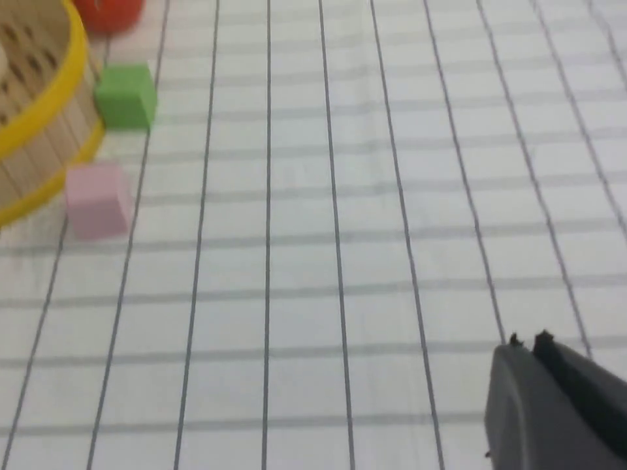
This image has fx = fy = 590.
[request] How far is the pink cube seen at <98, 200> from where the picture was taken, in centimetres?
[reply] 38.4 centimetres
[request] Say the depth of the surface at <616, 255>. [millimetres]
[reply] 388 millimetres
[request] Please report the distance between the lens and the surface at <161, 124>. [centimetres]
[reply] 47.5 centimetres
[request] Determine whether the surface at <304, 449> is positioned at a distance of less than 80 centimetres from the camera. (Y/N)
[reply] Y
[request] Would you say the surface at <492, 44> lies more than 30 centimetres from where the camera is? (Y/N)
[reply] Y
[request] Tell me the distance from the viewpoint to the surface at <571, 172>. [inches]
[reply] 16.9 inches
